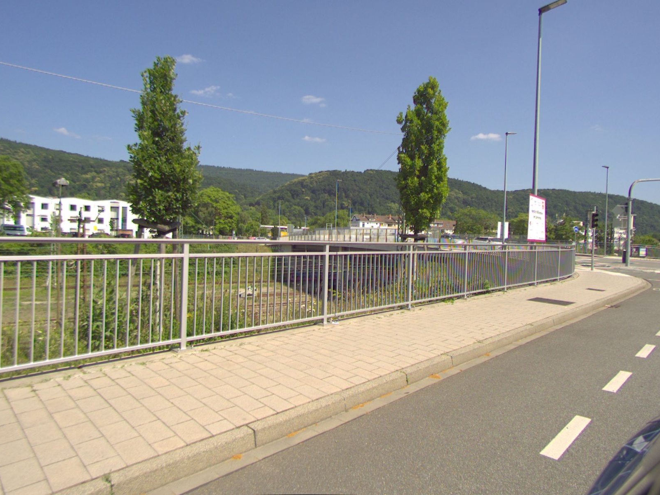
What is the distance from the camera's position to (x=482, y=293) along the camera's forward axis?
10.9m

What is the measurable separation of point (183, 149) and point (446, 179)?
6942 mm

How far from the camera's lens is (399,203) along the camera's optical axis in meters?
11.0

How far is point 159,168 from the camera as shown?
5731 millimetres

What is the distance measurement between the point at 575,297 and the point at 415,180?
16.6ft

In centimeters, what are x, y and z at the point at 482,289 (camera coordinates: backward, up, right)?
(-1069, -103, 386)

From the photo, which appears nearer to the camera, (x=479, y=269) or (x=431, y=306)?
(x=431, y=306)

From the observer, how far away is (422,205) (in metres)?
10.8

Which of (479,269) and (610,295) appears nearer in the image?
(479,269)

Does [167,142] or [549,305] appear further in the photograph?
[549,305]

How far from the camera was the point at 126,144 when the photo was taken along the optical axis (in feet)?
17.9

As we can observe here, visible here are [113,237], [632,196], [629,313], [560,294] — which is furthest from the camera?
[632,196]

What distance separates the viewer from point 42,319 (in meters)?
5.25

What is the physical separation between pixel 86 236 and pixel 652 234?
6600 cm

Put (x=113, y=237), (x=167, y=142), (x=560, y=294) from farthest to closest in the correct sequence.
(x=560, y=294), (x=167, y=142), (x=113, y=237)

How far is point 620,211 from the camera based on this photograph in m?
26.0

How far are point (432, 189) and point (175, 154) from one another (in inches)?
272

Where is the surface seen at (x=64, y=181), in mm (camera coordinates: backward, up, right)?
(-18603, 2982, -12519)

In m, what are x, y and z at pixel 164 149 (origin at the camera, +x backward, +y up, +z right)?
(-5.86, 1.38, -2.43)

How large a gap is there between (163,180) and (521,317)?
6690mm

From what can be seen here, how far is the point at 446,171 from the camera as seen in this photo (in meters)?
10.7

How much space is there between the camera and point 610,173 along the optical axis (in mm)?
44952

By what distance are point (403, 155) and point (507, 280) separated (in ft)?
15.2
